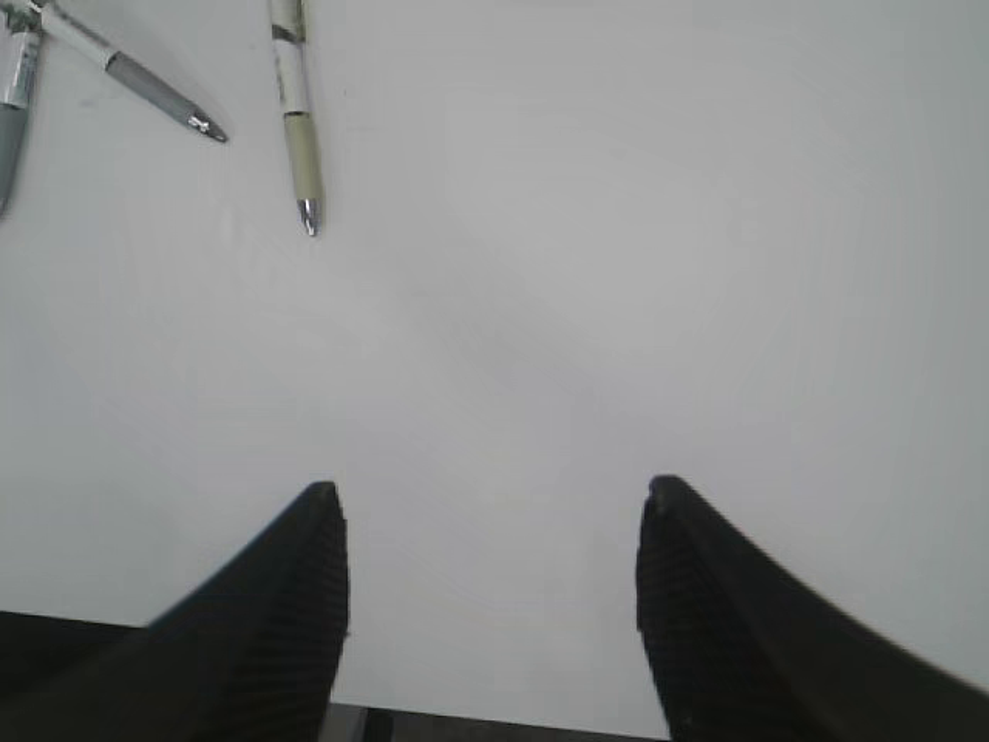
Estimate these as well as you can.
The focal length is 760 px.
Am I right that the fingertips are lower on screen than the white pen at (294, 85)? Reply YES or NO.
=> YES.
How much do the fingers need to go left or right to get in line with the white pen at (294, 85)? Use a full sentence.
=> The lateral move that lines the hand up with the white pen at (294, 85) is 8.4 centimeters left.
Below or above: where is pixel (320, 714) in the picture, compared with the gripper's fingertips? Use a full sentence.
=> Pixel (320, 714) appears below the gripper's fingertips in the picture.
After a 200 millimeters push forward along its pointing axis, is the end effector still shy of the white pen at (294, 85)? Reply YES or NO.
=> YES
